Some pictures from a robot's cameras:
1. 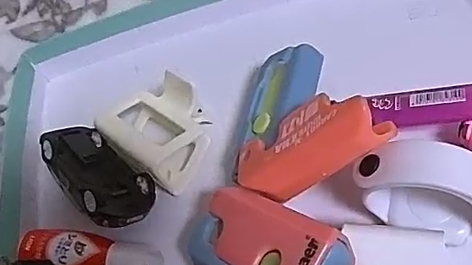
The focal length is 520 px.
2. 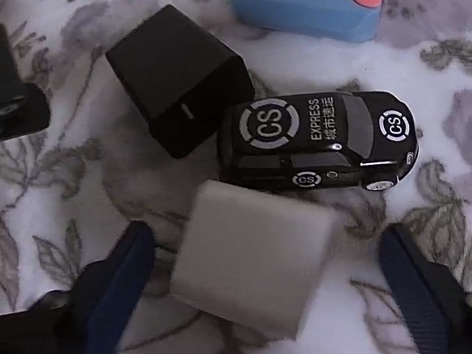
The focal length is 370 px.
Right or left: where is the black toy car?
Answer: Right.
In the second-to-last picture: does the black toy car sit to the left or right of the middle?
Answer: Left.
